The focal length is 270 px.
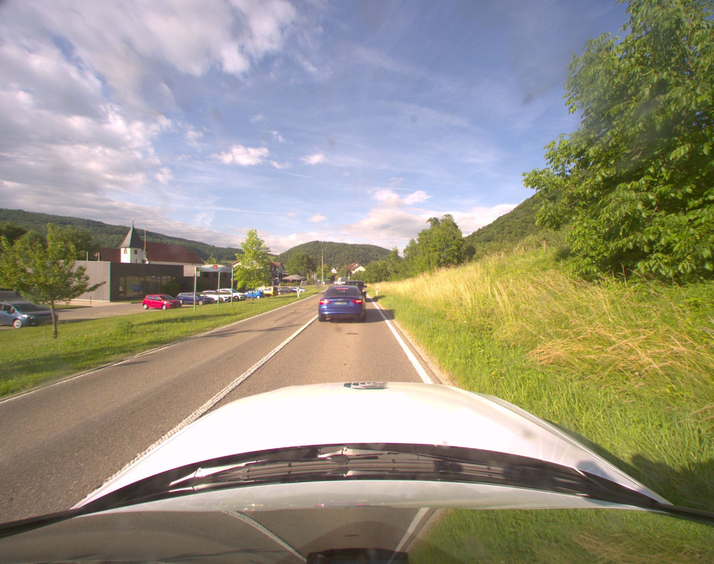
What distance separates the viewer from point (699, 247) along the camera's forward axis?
476 cm

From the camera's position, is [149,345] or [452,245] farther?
[452,245]

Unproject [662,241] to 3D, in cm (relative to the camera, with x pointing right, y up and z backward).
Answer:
(628, 79, -559)

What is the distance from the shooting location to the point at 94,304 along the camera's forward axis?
31144 mm

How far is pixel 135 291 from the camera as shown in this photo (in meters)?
36.9

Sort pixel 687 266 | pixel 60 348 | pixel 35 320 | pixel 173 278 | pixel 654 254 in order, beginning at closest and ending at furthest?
1. pixel 687 266
2. pixel 654 254
3. pixel 60 348
4. pixel 35 320
5. pixel 173 278

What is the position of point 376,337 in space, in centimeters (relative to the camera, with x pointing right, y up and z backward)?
(41, -153, -730)

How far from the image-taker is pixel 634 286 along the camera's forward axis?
584 centimetres

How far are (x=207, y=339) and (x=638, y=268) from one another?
10305 mm

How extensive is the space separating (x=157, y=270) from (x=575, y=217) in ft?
159

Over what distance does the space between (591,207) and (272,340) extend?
386 inches

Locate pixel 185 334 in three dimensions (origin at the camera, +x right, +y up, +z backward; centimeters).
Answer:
(-540, -163, -817)

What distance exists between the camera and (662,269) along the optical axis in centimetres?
535

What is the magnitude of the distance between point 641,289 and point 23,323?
2908 cm

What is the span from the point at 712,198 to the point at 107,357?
12.5 meters

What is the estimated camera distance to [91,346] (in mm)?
8011

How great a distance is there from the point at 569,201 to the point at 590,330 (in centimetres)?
620

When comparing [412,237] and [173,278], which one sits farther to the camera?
[173,278]

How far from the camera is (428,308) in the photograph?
12079 mm

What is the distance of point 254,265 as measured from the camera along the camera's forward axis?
95.6ft

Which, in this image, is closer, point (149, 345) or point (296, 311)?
point (149, 345)

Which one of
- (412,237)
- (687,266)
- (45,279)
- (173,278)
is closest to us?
(687,266)

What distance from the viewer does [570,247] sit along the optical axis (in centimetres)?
741
